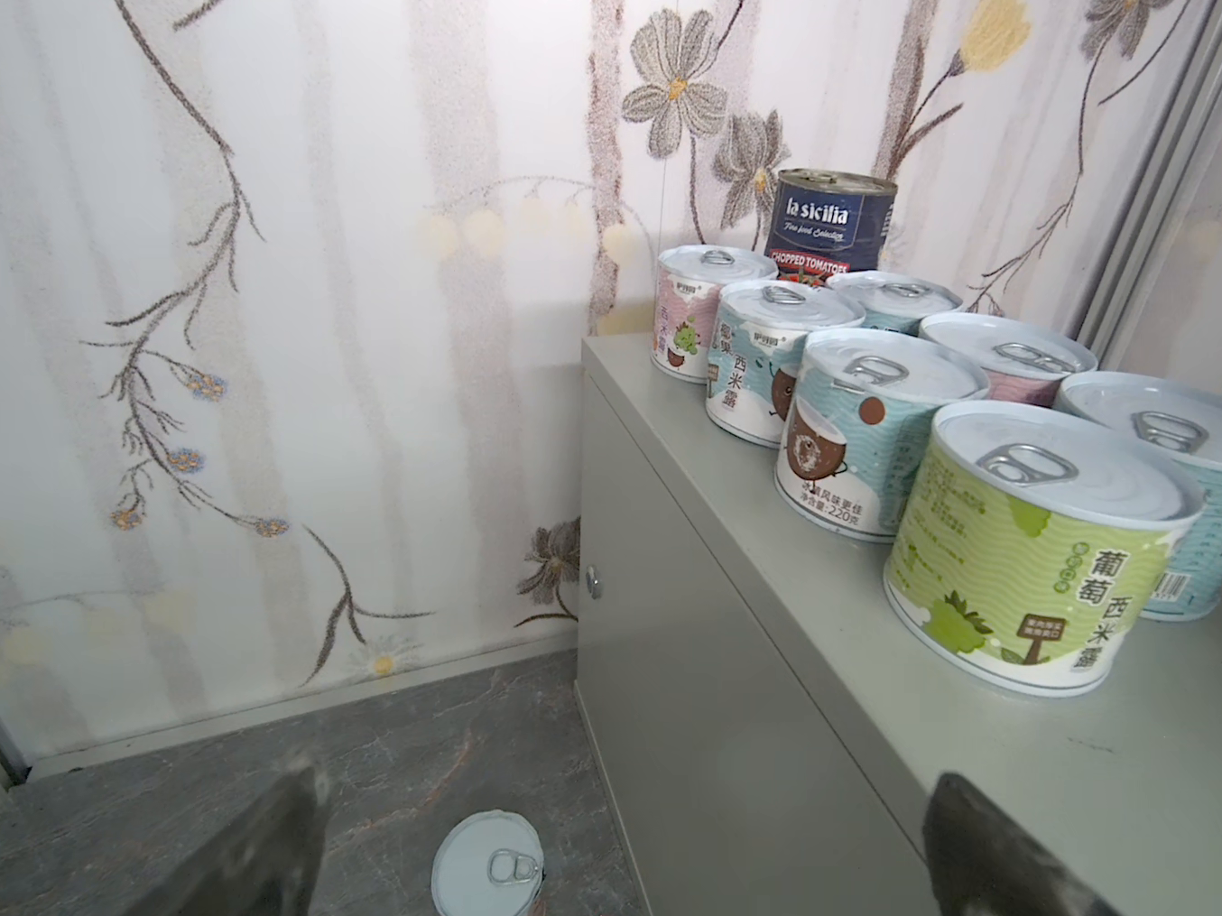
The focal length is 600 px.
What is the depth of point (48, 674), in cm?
51.0
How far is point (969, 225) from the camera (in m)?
0.66
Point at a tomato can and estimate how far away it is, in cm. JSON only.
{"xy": [833, 218], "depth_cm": 36.2}
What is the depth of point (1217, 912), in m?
0.14
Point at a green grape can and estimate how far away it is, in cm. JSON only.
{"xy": [1024, 550], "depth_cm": 17.6}
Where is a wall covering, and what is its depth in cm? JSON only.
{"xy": [206, 289], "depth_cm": 43.3}
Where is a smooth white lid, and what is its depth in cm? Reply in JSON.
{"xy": [1086, 489], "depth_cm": 18.0}
